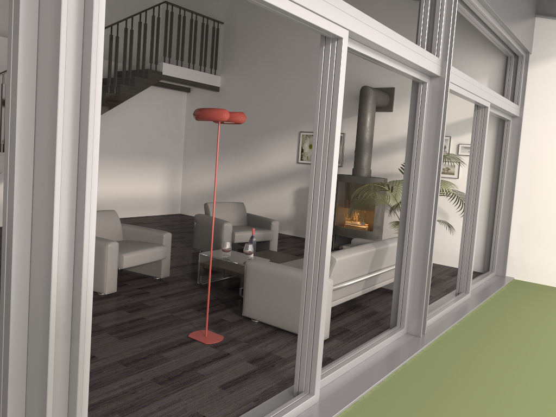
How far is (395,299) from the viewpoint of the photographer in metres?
4.24

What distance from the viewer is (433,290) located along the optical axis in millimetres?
5760

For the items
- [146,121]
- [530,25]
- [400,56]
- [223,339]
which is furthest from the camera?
[146,121]

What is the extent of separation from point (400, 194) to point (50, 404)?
6.49 meters

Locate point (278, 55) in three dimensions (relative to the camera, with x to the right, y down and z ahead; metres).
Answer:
(0.01, -2.54, 9.06)

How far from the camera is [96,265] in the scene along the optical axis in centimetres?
463

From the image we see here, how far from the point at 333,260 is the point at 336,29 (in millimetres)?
1917

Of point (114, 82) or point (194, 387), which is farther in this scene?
point (114, 82)

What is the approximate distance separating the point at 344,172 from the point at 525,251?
3025 mm

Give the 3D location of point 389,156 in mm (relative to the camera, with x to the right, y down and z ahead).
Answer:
(1796, -535, 7745)

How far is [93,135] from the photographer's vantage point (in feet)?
5.07

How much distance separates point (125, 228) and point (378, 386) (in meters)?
3.46

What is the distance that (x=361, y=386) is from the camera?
3136 mm

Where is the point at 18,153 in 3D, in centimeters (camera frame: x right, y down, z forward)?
(-78, -11, 144)

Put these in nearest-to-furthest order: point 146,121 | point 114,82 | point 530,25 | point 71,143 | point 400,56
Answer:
point 71,143
point 400,56
point 530,25
point 114,82
point 146,121

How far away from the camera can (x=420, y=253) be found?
4.10 m

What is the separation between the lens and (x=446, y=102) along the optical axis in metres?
4.04

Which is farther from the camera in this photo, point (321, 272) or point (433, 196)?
point (433, 196)

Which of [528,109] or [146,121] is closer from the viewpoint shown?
[528,109]

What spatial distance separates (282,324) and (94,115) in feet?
9.49

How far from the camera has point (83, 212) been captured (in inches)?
58.9

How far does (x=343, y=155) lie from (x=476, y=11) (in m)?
3.80

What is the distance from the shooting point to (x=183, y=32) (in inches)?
358
